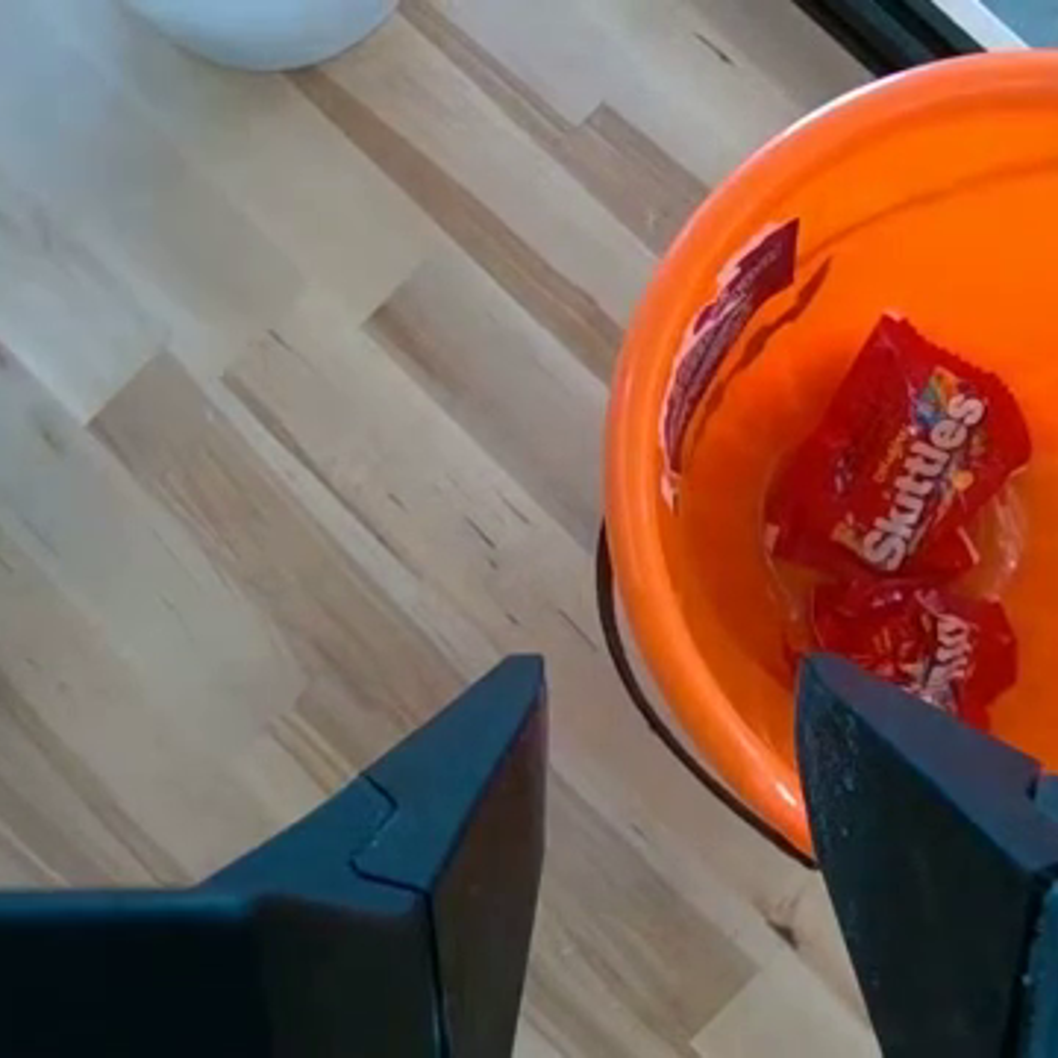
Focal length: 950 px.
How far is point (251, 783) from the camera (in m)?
0.314
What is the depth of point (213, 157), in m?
0.329
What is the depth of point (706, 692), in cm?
18.1
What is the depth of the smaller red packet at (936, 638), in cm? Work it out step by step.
Actual size ~ 5.8 cm
Endpoints: (832, 585), (1012, 678)
Size in the image = sqrt((1012 - 832)**2 + (678 - 585)**2) = 203 px
Depth = focal length * actual size / size in the image = 950 * 5.8 / 203 = 27.1 cm
